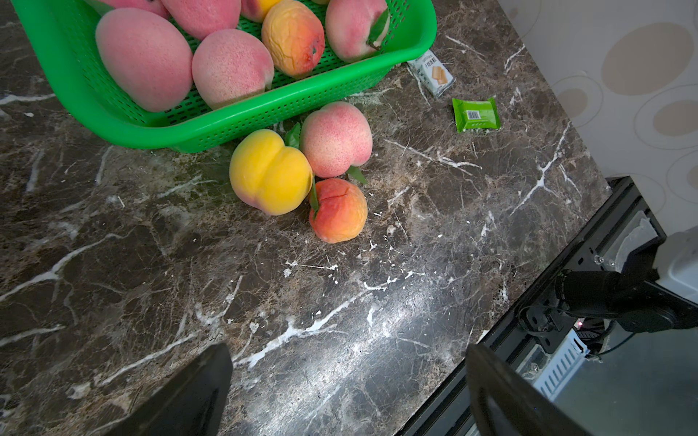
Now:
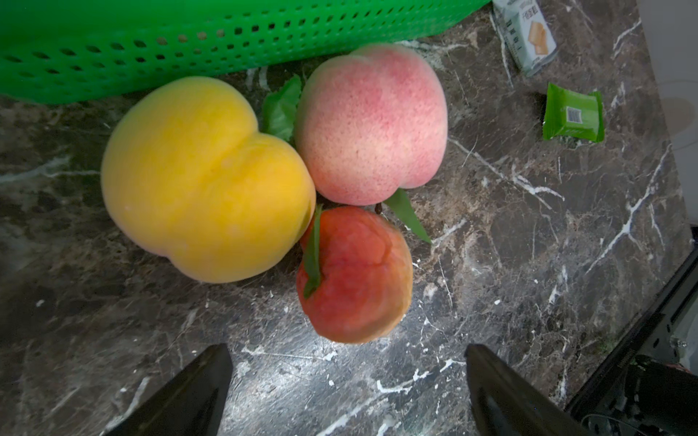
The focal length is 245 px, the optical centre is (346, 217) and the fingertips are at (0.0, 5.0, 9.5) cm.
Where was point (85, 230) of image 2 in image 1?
[209, 207]
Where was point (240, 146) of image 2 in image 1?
[279, 151]
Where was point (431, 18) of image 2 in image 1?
[369, 79]
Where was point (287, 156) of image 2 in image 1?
[297, 153]
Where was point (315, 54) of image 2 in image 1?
[305, 110]
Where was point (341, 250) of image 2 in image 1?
[326, 192]
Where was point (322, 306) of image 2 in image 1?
[320, 216]
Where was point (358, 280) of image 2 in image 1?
[334, 201]
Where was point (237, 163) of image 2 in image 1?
[279, 157]
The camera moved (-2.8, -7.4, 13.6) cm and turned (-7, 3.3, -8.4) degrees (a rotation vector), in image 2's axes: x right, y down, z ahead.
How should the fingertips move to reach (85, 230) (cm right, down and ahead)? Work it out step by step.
In image 1: (209, 207)
Lens distortion: small
Corrected for the turn = (209, 207) rotated by (7, -3.3, 8.4) degrees = (193, 154)
Parallax in x = 193 - 85 = 108 px
Pixels from centre = 193 - 346 = -153 px
Depth = (focal length · move right - pixels from centre · move ahead) / parallax = (245 · (-2.8) - (-153) · 13.6) / 108 = (-686 - (-2080.8)) / 108 = 1394.8 / 108 = 12.9 cm
Right of the camera = (x - centre x) · depth / focal length = (85 - 346) · 12.9 / 245 = -13.7 cm
Down from the camera = (y - centre y) · depth / focal length = (230 - 217) · 12.9 / 245 = 0.7 cm
From the fingertips = (right, down, depth) - fingertips = (-13.7, 0.7, 12.9) - (0.0, 5.0, 9.5) = (-13.7, -4.3, 3.4) cm
Is that point where the fingertips would close? no
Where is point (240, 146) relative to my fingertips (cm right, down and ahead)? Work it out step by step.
In image 1: (279, 151)
Lens distortion: small, but non-square pixels can throw off triangulation
Depth by eye ≈ 9.0 cm
Right of the camera ≈ -3.9 cm
Down from the camera ≈ -2.4 cm
From the fingertips = (right, down, depth) - fingertips = (-3.9, -2.4, 9.0) - (0.0, 5.0, 9.5) = (-3.9, -7.4, -0.5) cm
Is that point where the fingertips would close? no
